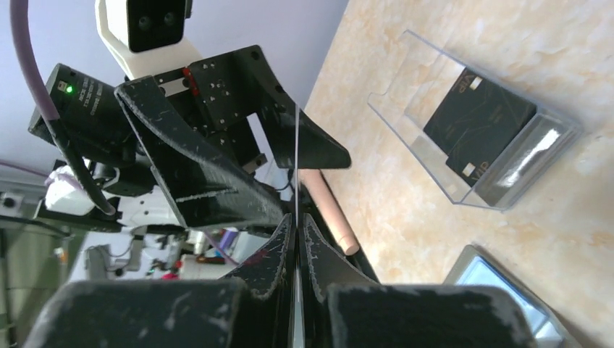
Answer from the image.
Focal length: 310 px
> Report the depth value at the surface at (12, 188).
~717 millimetres
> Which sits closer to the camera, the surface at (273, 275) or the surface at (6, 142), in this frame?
the surface at (273, 275)
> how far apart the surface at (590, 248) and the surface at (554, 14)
~199 millimetres
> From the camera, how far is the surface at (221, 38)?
~672 millimetres
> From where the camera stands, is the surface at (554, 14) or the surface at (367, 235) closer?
the surface at (554, 14)
